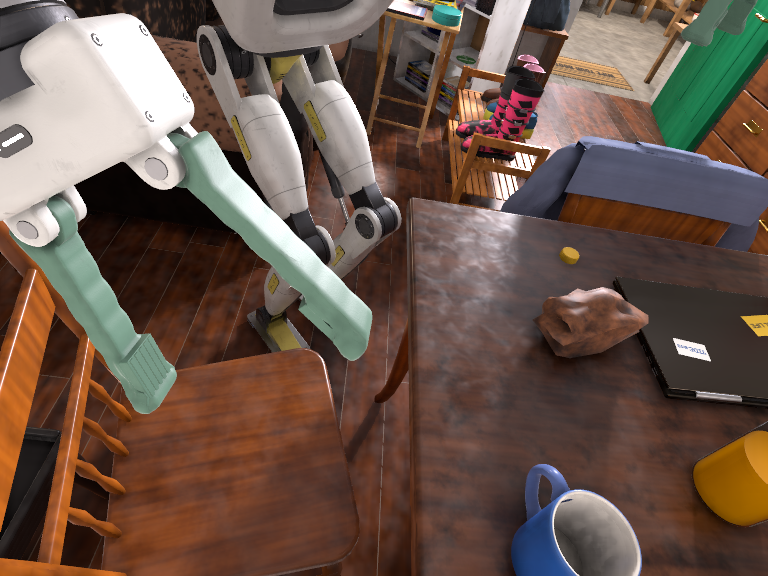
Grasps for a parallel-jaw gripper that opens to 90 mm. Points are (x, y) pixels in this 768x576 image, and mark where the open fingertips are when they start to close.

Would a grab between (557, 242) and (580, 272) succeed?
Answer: Yes

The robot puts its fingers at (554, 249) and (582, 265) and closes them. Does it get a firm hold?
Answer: Yes

